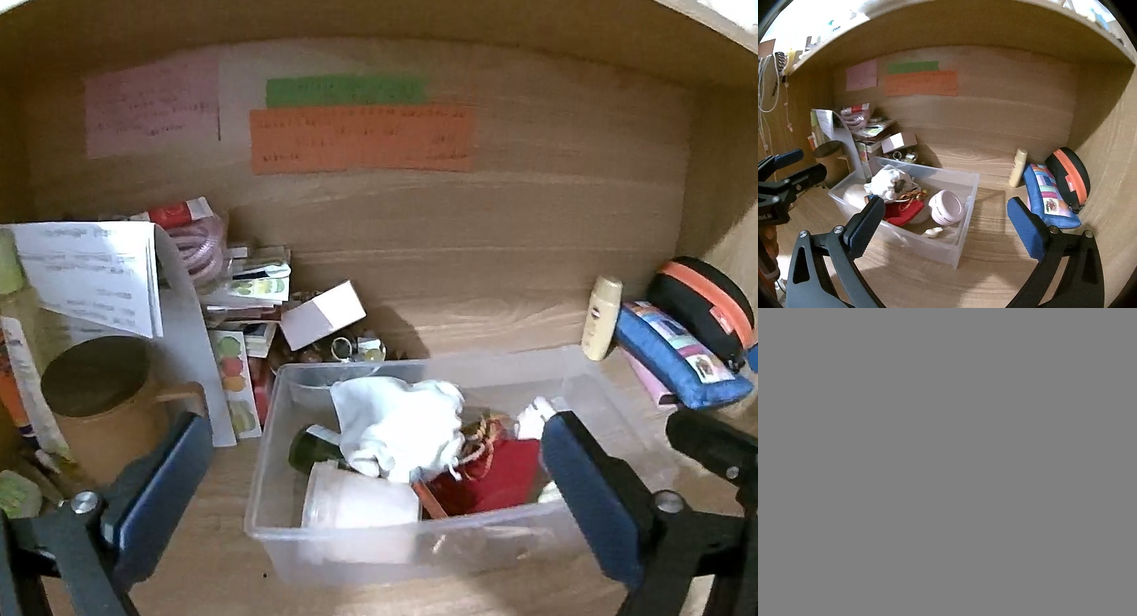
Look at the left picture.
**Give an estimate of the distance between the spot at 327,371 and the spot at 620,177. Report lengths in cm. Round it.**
36

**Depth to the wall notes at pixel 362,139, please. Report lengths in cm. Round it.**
32

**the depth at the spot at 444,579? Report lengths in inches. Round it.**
8

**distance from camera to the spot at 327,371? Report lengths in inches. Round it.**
12

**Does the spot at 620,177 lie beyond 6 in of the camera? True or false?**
true

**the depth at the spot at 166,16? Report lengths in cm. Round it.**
18

